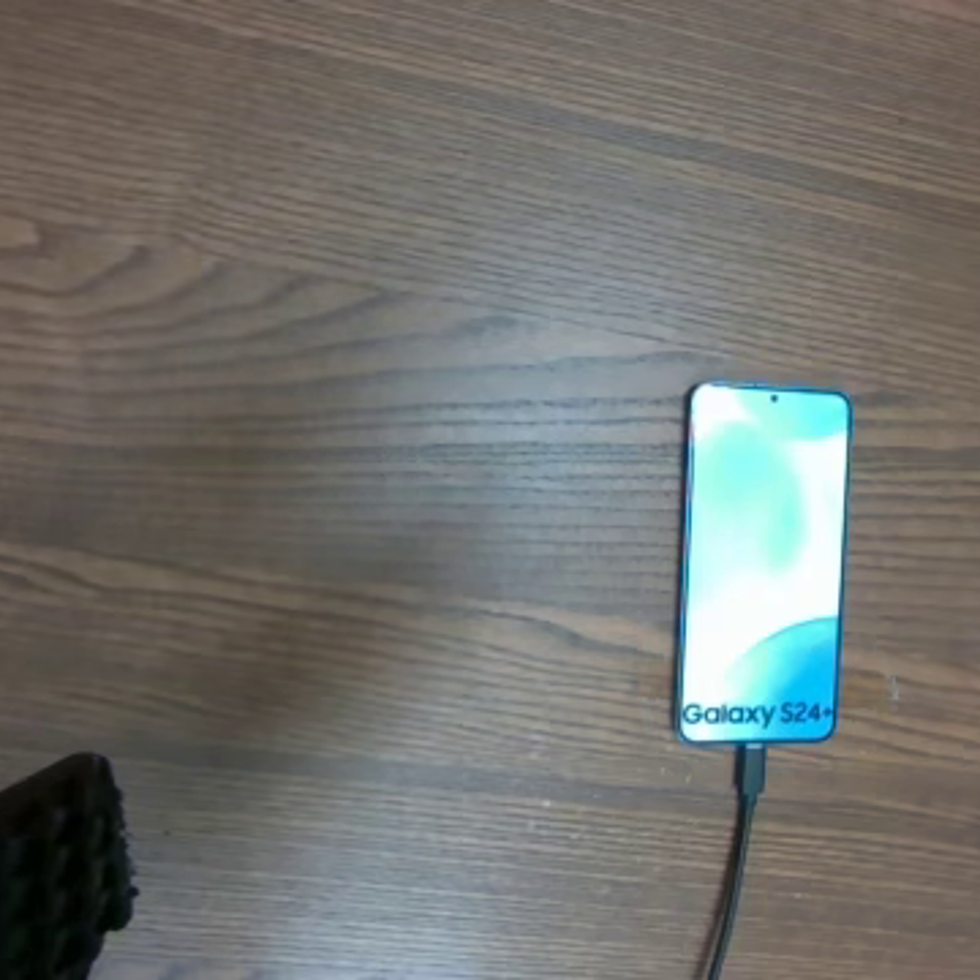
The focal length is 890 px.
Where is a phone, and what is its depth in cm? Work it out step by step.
Location: (771, 434)
Opposite edges: (756, 741), (771, 388)
Apparent span = sqrt((771 - 756)**2 + (741 - 388)**2) = 353 px
Real span ~ 15.5 cm
Distance = focal length * real span / apparent span = 890 * 15.5 / 353 = 39.1 cm
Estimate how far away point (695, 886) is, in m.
0.396
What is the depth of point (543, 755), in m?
0.381
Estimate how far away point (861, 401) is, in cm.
40.4
